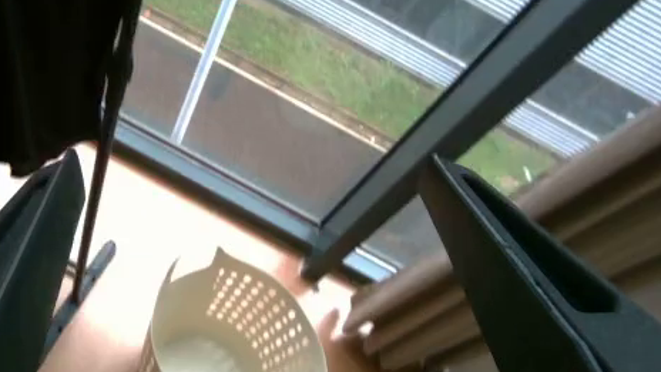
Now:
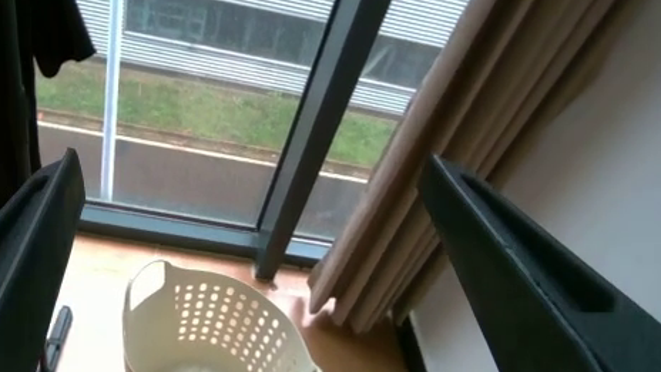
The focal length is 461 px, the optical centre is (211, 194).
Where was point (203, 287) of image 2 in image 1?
[246, 278]
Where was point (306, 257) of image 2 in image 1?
[362, 273]
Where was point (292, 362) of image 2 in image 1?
out of view
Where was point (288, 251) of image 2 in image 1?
[346, 260]
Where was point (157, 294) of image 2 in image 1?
[200, 272]
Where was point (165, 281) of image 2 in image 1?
[212, 263]
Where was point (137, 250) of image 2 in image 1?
[196, 204]
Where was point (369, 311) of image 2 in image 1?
[404, 355]
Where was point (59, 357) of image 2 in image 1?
[92, 287]
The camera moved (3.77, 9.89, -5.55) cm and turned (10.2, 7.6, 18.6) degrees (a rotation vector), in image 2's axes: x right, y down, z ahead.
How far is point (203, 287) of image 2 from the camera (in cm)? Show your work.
Same point in image 1: (246, 278)
Lens distortion: small
With the camera's turn undone = (246, 278) rotated by (-10.2, -7.6, -18.6) degrees = (226, 358)
Disparity in y = 358 - 287 = 71 px
Pixels from centre = 358 - 194 = 164 px
Depth = (focal length * move down - pixels from centre * move ahead) / disparity = (461 * 9.89 - 164 * (-5.55)) / 71 = (4559.29 - (-910.2)) / 71 = 5469.49 / 71 = 77.0 cm
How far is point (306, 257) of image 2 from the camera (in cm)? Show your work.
Same point in image 1: (362, 273)
Lens distortion: small
With the camera's turn undone = (362, 273) rotated by (-10.2, -7.6, -18.6) degrees = (332, 311)
Disparity in y = 311 - 257 = 54 px
Pixels from centre = 311 - 194 = 117 px
Depth = (focal length * move down - pixels from centre * move ahead) / disparity = (461 * 9.89 - 117 * (-5.55)) / 54 = (4559.29 - (-649.35)) / 54 = 5208.64 / 54 = 96.5 cm
